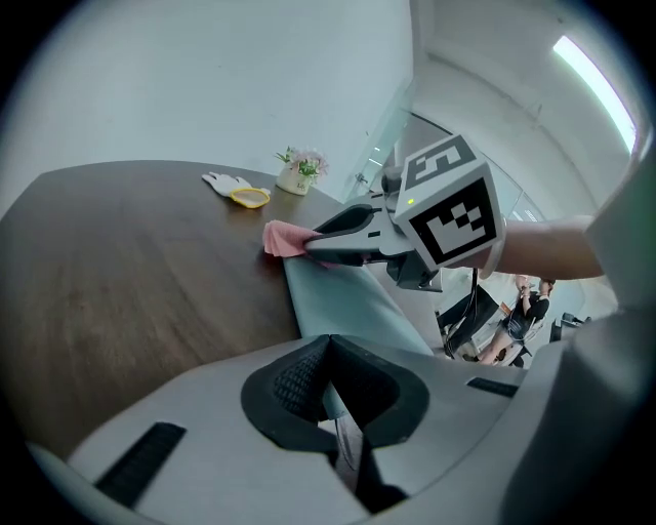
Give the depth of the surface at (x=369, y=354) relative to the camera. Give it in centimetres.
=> 7.9 centimetres from the camera.
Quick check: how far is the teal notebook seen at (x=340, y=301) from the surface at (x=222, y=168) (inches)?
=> Approximately 23.7 inches.
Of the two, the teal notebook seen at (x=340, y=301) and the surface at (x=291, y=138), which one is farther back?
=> I'd go with the surface at (x=291, y=138).
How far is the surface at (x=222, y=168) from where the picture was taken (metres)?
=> 0.432 metres, roughly.
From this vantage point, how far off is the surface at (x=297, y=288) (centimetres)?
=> Maybe 15.8 centimetres.
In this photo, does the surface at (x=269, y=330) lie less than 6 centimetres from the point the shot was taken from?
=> No.
